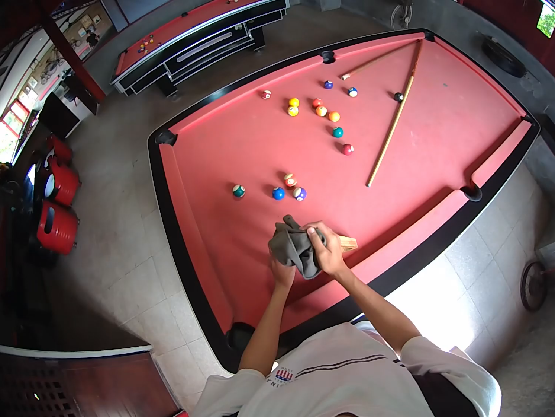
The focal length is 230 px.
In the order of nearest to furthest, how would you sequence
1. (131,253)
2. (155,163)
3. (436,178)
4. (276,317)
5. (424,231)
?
(276,317) < (424,231) < (436,178) < (155,163) < (131,253)

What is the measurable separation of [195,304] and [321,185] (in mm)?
606

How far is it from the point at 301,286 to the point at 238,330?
1.073 ft

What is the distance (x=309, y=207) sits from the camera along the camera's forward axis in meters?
0.78

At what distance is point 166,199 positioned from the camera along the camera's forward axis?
87.2 centimetres

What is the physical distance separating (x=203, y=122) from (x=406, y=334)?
111.8 centimetres

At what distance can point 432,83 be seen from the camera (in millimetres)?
892

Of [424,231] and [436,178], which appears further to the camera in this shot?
[436,178]

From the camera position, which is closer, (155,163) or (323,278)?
(323,278)

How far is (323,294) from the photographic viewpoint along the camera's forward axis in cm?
64.3

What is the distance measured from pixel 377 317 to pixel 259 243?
456 millimetres

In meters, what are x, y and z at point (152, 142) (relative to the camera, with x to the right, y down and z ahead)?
(-0.657, -0.338, 1.026)

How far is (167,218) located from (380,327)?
0.81 metres

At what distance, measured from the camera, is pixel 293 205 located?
0.79m

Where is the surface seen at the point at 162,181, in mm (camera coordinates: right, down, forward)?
(-513, -119, 917)

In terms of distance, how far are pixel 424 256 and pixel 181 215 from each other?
0.87 metres

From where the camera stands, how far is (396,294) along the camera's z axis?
1.25 metres

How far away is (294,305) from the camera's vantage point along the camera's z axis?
642mm

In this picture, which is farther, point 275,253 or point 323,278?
point 323,278

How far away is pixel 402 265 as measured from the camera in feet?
2.05

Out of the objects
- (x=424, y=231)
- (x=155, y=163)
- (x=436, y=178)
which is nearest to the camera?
(x=424, y=231)

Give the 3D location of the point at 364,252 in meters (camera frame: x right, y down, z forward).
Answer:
(0.272, 0.139, 0.675)

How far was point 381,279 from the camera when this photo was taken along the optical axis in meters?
0.62
